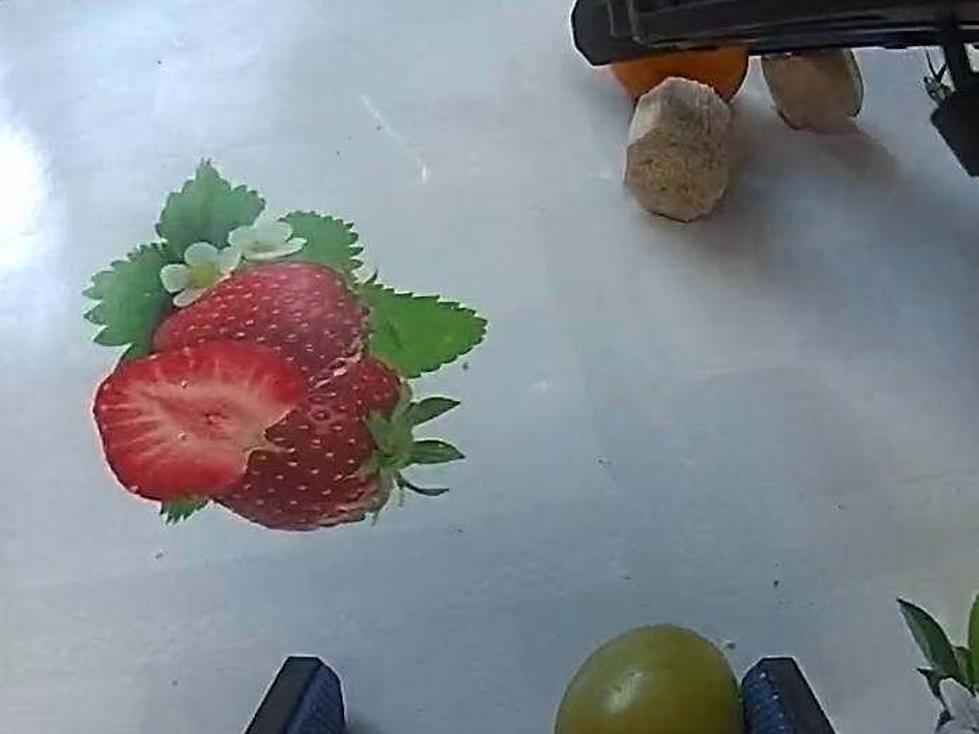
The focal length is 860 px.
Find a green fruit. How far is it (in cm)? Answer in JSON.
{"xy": [649, 726], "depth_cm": 10.8}
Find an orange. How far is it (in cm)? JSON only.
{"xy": [726, 70], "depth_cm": 19.2}
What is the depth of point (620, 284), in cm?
17.5
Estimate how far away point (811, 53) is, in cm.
19.5
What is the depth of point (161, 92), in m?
0.196
